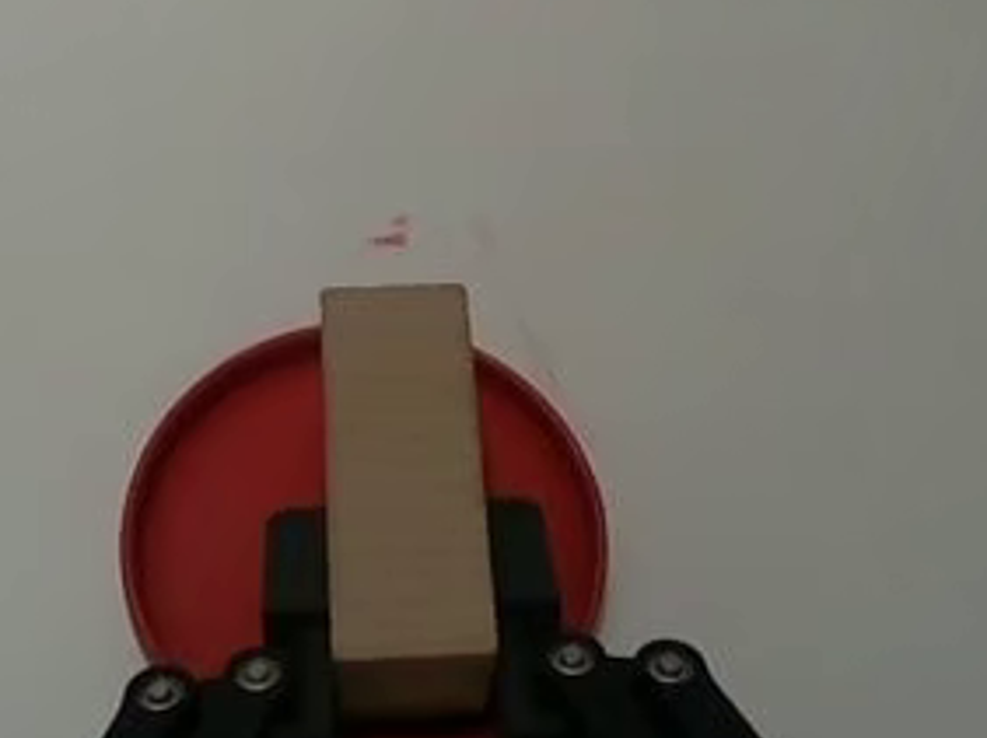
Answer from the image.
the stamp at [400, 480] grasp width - 2 cm
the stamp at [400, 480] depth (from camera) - 16 cm
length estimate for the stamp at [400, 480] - 5 cm
